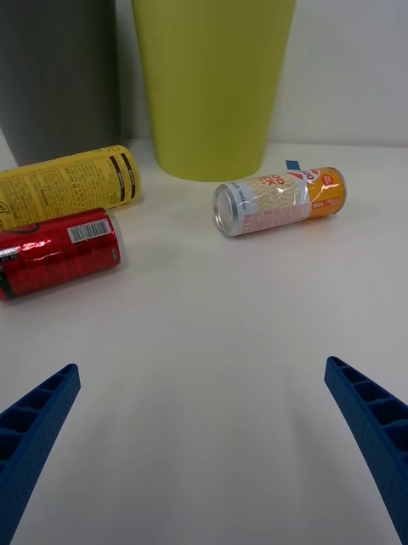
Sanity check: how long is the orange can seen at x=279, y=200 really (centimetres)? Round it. 14
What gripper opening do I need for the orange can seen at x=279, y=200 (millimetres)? 49
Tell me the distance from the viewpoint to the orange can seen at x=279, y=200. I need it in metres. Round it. 0.32
